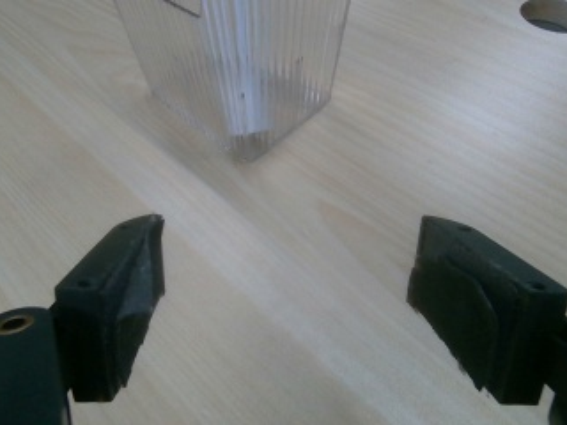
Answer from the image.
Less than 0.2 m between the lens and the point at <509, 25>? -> no
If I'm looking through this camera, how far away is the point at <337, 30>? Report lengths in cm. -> 21.0 cm
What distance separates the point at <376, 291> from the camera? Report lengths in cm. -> 18.6 cm
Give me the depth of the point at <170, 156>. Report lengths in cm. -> 22.9 cm
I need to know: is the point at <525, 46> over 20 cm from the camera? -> yes
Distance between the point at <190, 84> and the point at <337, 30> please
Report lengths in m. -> 0.084 m
